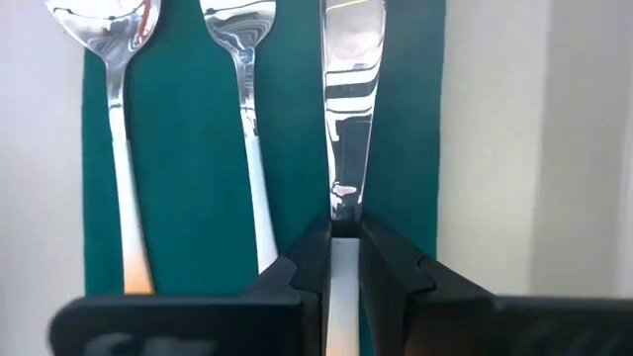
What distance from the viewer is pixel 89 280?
116mm

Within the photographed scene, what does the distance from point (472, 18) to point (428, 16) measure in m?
0.02

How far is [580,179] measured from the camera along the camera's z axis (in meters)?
0.11

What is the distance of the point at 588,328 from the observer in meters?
0.04

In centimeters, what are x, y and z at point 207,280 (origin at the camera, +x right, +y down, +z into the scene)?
(-3.7, 3.5, 11.0)

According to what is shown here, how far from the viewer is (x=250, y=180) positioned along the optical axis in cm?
10.6

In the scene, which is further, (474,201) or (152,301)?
(474,201)

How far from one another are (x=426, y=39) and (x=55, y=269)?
0.16 meters

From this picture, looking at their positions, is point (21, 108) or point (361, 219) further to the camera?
point (21, 108)

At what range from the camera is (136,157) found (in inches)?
4.30

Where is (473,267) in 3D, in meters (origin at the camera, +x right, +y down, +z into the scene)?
(0.053, 0.030, 0.108)

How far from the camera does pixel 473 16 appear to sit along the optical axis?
0.11 metres

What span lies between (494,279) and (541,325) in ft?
0.27

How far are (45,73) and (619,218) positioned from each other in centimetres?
21.0

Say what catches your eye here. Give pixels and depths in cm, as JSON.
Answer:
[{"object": "dark green napkin", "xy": [189, 148], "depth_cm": 10.8}, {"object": "knife", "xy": [353, 99], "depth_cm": 9.5}, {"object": "spoon", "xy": [117, 119], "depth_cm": 10.8}, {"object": "fork", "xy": [248, 119], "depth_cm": 10.4}]

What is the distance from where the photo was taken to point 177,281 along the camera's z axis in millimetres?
110

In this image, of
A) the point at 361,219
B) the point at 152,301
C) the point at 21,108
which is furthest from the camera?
the point at 21,108

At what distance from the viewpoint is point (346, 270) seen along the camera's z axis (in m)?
0.10
